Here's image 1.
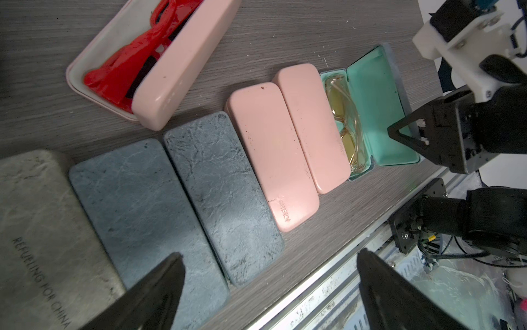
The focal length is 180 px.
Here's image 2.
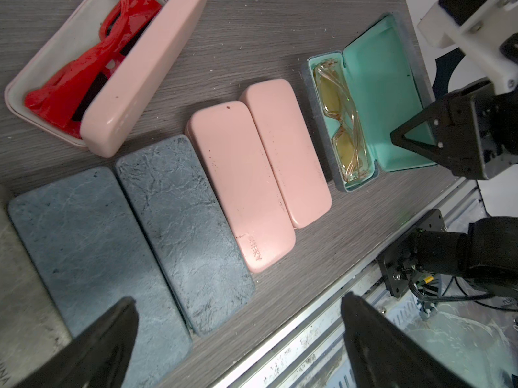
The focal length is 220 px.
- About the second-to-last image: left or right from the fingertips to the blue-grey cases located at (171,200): Left
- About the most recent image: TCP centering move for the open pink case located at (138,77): 0.062 m to the left and 0.084 m up
